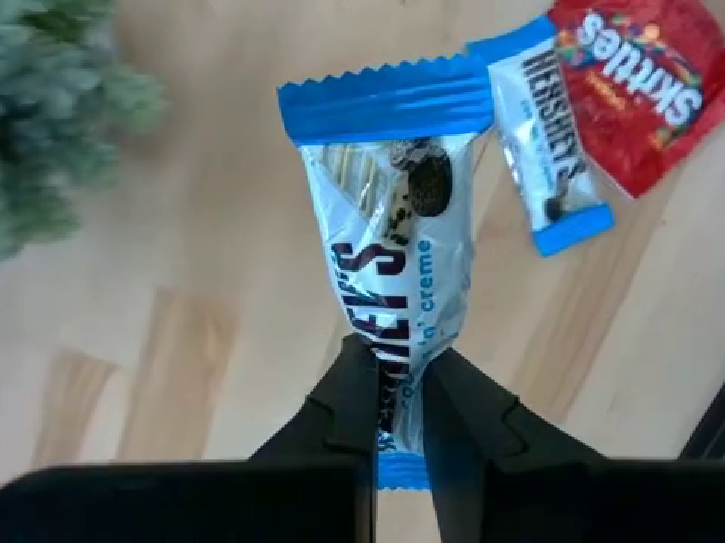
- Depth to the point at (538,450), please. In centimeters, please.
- 6.1 cm
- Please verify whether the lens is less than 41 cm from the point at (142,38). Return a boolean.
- true
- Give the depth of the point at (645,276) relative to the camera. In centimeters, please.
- 22.3 cm
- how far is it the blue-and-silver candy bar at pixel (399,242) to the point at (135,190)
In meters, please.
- 0.172 m
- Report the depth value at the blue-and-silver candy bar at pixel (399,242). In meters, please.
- 0.088 m
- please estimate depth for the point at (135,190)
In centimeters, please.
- 21.8 cm
